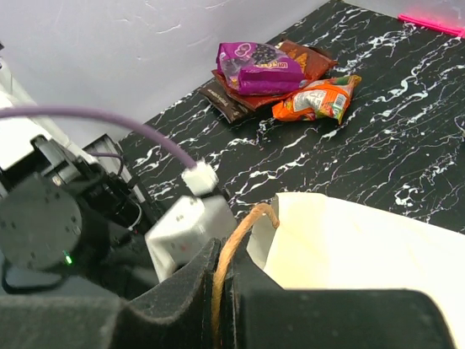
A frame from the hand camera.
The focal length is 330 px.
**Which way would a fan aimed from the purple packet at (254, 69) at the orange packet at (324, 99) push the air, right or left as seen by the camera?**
right

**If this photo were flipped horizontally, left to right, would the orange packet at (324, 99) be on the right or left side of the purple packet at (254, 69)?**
left

